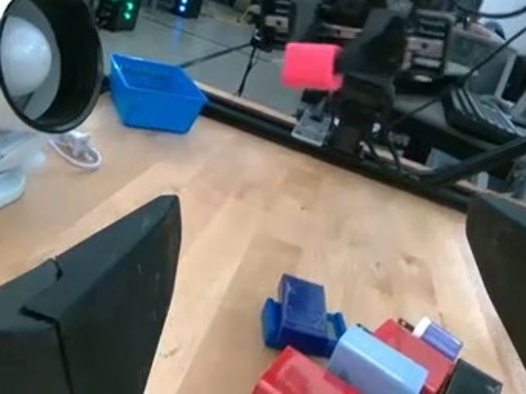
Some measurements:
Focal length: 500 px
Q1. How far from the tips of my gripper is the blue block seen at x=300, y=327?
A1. 25.5 centimetres, roughly.

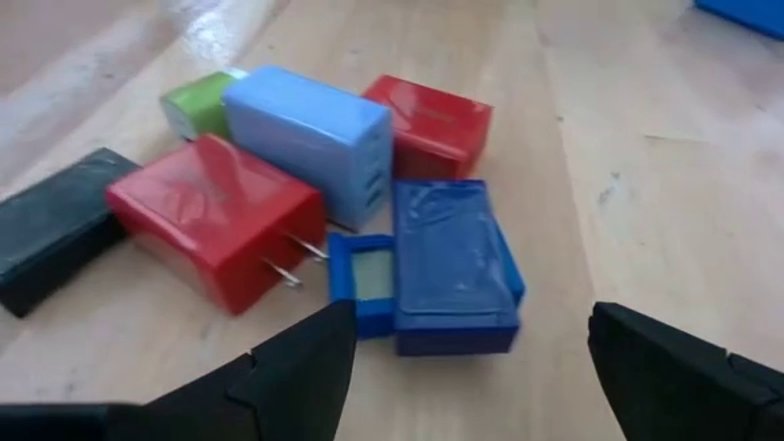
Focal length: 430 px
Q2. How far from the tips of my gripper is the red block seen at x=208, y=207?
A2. 9.3 centimetres, roughly.

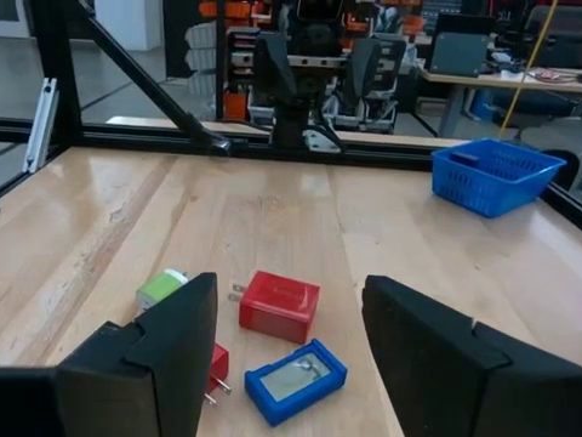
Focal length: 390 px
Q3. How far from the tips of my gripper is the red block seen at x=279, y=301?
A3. 20.2 centimetres, roughly.

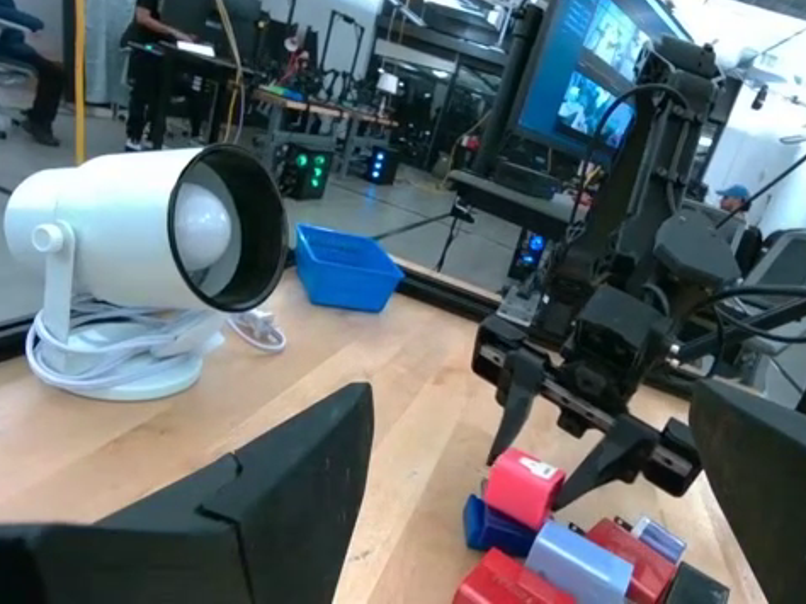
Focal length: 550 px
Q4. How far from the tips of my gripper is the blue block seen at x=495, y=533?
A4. 25.4 centimetres, roughly.

